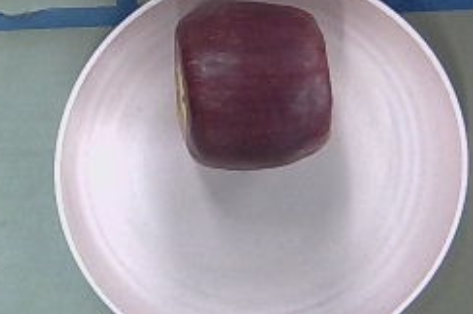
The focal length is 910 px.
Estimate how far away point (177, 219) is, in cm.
46.1
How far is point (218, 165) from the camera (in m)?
0.41
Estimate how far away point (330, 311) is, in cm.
45.6
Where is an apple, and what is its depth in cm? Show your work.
Location: (254, 80)
Edge pixels: (253, 0), (253, 169)
Apparent size = 169 - 0 = 169 px
Real size: about 7.4 cm
Distance from the camera = focal length * real size / apparent size = 910 * 7.4 / 169 = 39.8 cm
